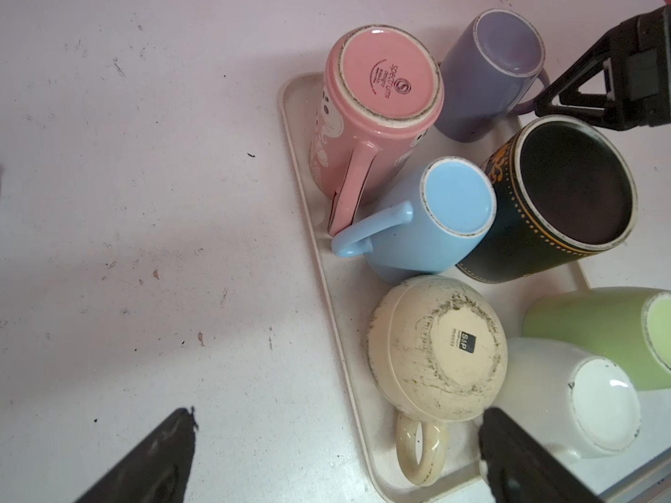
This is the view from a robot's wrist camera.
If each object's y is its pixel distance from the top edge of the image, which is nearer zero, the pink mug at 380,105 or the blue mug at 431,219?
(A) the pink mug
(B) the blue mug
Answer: A
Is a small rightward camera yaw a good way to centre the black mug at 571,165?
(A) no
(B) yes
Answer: B
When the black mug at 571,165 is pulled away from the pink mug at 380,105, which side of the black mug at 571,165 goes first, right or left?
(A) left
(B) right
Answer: B
